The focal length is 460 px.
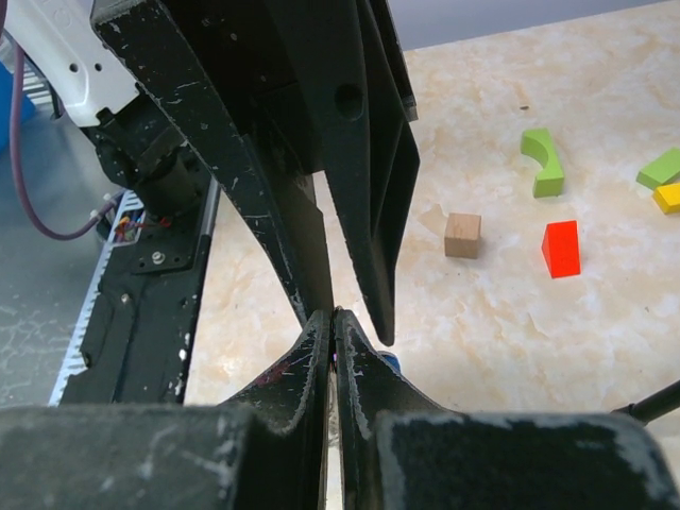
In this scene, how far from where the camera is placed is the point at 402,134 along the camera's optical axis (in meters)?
0.170

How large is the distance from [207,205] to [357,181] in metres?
0.442

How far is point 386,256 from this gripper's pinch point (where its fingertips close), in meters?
0.030

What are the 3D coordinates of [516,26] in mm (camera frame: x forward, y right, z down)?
(676, 263, -340)

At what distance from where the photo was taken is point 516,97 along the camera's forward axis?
558 mm

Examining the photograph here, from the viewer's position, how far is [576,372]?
13.82 inches

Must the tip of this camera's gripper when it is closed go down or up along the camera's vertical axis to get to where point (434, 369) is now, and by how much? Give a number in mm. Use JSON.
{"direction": "down", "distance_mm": 72}

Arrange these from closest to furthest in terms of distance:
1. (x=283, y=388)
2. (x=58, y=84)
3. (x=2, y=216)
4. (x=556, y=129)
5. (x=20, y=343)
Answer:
(x=283, y=388) → (x=58, y=84) → (x=20, y=343) → (x=556, y=129) → (x=2, y=216)

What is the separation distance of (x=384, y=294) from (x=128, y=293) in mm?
409

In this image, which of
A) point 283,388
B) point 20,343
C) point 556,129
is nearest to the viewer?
point 283,388

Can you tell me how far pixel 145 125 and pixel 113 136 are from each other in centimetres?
3.1

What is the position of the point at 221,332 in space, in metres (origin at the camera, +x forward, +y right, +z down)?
(0.439, -0.113, 0.073)

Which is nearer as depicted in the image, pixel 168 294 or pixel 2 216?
pixel 168 294

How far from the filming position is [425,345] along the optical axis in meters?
0.390

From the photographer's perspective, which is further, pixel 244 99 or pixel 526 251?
pixel 526 251

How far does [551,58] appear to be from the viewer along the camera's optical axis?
590 millimetres

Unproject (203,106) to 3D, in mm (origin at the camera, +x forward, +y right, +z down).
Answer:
(128, -38, -41)

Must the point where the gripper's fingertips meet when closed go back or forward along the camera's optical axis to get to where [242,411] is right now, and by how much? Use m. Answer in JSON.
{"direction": "back", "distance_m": 0.115}

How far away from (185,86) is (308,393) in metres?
0.090

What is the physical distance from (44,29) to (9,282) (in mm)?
304

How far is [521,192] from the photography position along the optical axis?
468 mm

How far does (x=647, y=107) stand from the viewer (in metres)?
0.505

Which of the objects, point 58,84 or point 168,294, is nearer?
point 58,84

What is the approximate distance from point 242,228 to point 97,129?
6.73 inches

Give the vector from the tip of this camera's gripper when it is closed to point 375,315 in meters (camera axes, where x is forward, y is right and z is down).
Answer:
(0.000, 0.013, -0.002)

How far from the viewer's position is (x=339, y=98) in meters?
0.123

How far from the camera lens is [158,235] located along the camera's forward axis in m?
0.522
